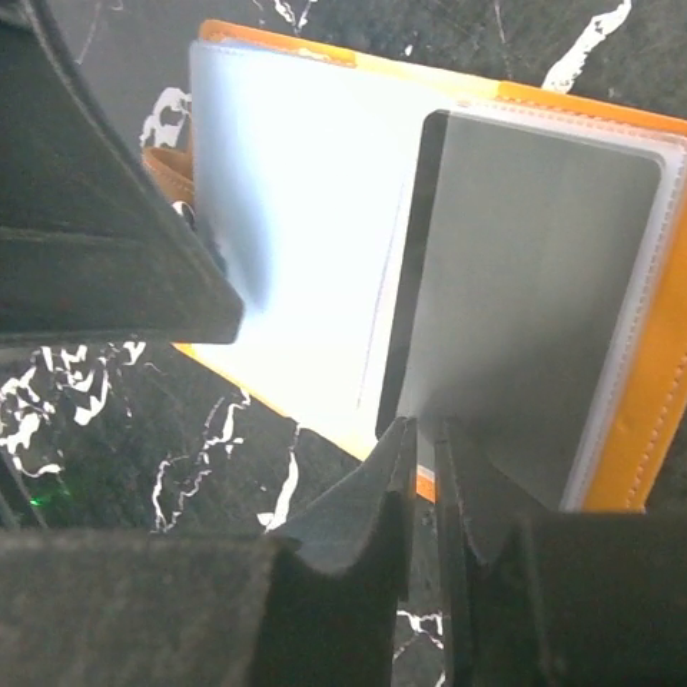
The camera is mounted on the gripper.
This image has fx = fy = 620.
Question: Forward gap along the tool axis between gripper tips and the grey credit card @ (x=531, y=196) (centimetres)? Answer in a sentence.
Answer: Depth-wise, along the approach, the grey credit card @ (x=531, y=196) lies in front of the fingers by 2.5 cm.

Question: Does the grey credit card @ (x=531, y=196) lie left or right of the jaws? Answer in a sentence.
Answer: The grey credit card @ (x=531, y=196) lies to the gripper's right.

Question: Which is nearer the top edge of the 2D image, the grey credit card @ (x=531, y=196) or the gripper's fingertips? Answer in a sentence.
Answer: The grey credit card @ (x=531, y=196) is nearer the top of the 2D image than the gripper's fingertips.

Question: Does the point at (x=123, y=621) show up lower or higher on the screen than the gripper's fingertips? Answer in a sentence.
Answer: The point at (x=123, y=621) is lower in the frame.

